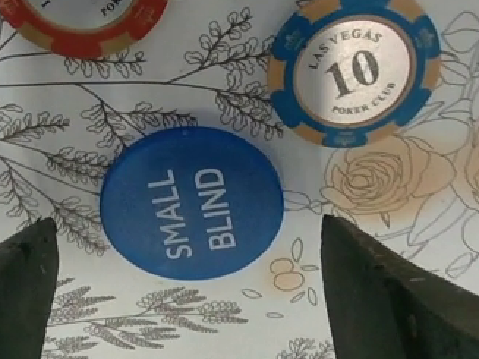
From this vantage point, how far off is the blue chip @ (353, 68)? Roughly is fine.
5 inches
Looking at the image, does the blue chip @ (353, 68) sit to the right of the end effector?
yep
What is the distance between the camera and the round blue button @ (191, 197)? Roughly is fine.
6 inches
